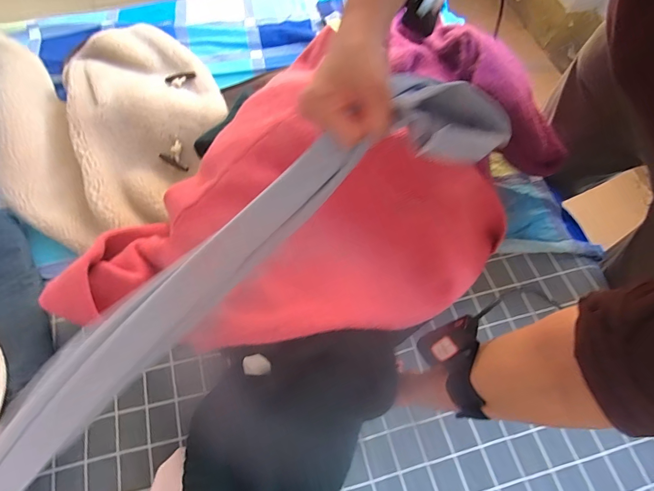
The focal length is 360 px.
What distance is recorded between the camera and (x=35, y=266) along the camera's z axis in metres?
0.557

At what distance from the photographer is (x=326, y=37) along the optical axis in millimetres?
517

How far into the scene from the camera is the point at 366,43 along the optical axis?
0.281m

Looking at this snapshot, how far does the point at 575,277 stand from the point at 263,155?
52.8 centimetres

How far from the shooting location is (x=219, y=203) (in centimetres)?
43.7

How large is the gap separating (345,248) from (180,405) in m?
0.319

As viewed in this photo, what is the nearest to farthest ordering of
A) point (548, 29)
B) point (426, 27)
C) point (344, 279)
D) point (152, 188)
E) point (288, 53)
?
point (426, 27), point (344, 279), point (152, 188), point (288, 53), point (548, 29)

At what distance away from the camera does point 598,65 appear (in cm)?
49.8

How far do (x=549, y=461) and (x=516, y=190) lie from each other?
42.5 cm

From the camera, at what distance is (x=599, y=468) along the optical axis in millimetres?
477

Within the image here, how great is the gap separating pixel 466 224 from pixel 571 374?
0.775ft

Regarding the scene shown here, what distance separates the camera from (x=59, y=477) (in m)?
0.451

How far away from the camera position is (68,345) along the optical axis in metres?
0.361

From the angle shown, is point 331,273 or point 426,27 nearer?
point 426,27

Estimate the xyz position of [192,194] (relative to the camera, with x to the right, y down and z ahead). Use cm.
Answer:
(-17.0, -6.4, 45.6)

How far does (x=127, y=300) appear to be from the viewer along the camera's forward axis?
13.63 inches

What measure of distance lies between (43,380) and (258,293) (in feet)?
0.739

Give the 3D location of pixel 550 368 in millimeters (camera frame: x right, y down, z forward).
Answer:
(179, 98, 289)

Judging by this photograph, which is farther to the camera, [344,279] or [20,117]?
[20,117]

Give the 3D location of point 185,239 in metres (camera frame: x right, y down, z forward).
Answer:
(-0.177, -0.008, 0.451)

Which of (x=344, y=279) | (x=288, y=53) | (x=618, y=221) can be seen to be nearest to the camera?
(x=344, y=279)

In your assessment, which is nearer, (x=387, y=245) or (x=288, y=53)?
(x=387, y=245)

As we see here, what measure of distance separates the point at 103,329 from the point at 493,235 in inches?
18.89
